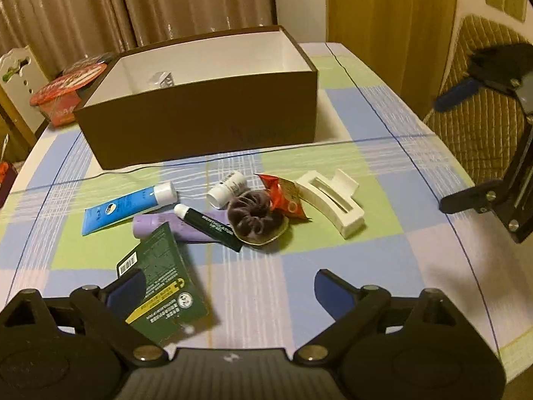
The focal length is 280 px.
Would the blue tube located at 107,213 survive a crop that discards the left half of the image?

no

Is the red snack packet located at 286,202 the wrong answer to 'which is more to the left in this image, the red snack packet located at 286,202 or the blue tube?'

yes

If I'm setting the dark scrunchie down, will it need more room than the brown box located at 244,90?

no

